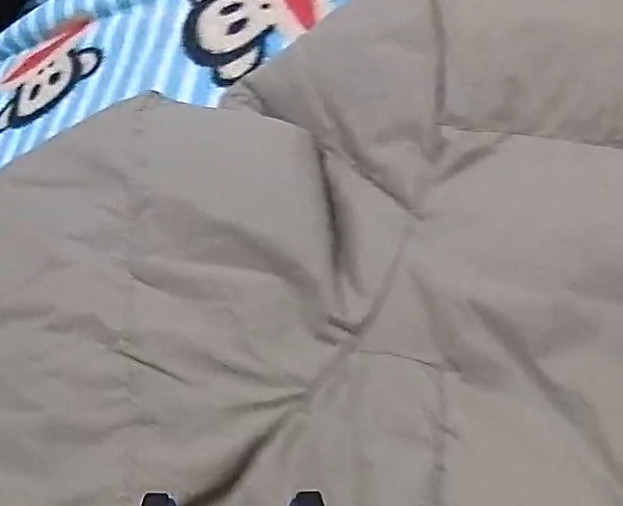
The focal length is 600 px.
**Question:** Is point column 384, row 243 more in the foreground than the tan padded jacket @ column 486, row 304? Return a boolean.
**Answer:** false

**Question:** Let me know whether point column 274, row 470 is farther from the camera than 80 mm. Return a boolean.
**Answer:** true

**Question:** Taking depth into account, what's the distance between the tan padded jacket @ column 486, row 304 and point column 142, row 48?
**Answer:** Around 21.4 cm, point to point.

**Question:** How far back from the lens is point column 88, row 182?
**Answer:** Depth: 19.0 cm.

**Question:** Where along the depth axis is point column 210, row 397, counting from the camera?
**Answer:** Its depth is about 14.7 cm.

